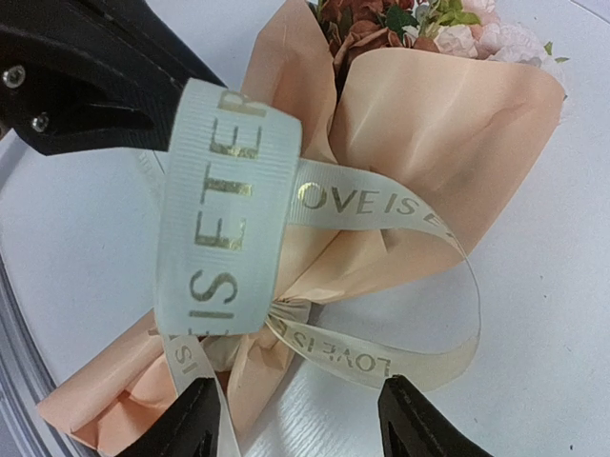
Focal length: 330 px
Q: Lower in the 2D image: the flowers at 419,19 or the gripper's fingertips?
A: The gripper's fingertips are lower in the 2D image.
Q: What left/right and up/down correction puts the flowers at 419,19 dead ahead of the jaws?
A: Go 95 millimeters right and 142 millimeters up.
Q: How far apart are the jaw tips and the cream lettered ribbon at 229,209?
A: The cream lettered ribbon at 229,209 is 65 millimeters away.
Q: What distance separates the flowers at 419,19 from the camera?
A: About 213 millimeters.
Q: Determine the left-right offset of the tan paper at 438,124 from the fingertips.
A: It's 63 millimeters right.
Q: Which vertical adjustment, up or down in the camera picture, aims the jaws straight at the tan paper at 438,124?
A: Up in the wrist-cam view.
